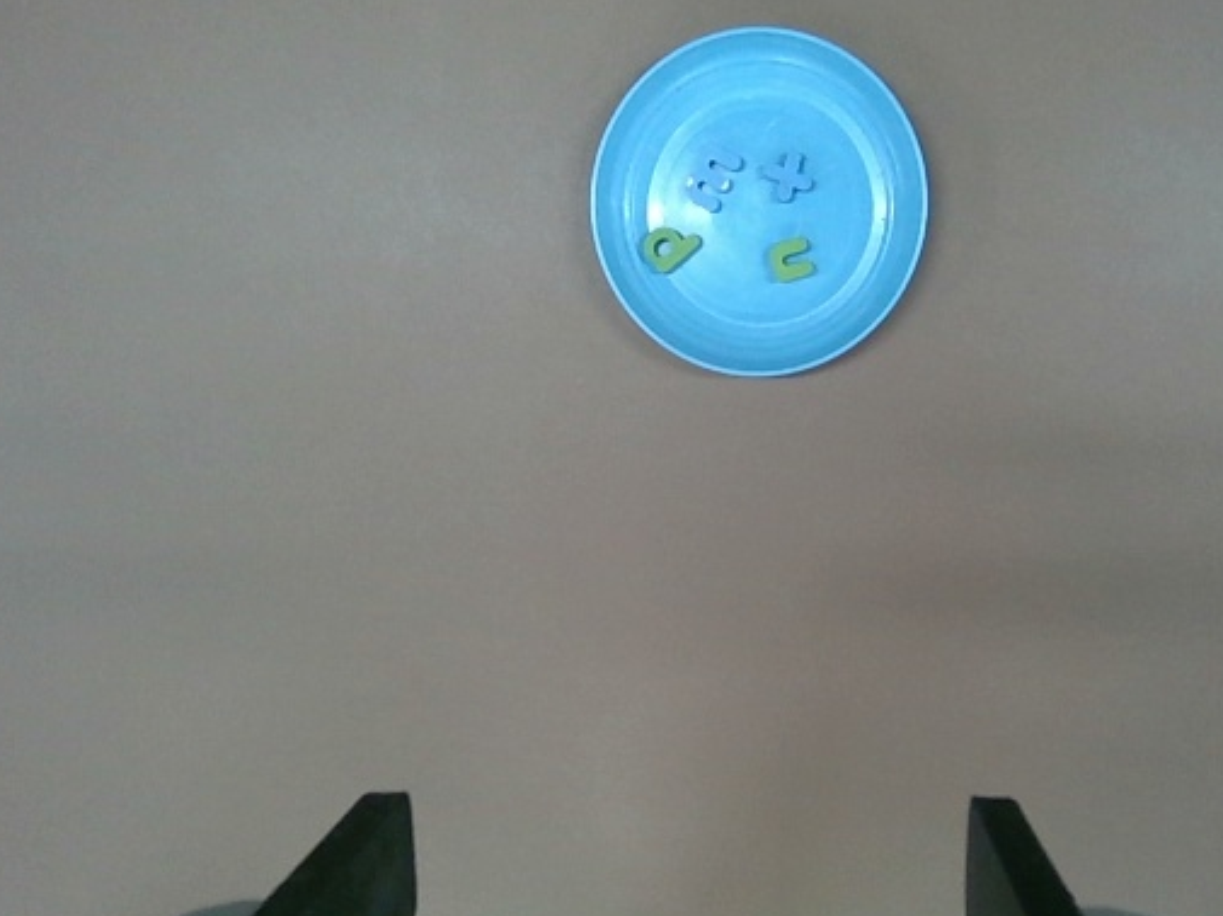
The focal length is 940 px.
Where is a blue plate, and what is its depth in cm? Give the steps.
Position in the image: (759, 187)
Edge pixels: (639, 322), (880, 80)
Apparent span = √((880 − 639)² + (322 − 80)²) = 342 px
Actual span ≈ 19.9 cm
Distance from the camera = focal length × actual span ÷ apparent span = 940 × 19.9 ÷ 342 = 54.7 cm
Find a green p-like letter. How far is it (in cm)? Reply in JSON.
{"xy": [669, 248], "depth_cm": 57.8}
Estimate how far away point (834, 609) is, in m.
0.629
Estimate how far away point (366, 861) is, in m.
0.133
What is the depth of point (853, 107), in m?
0.553
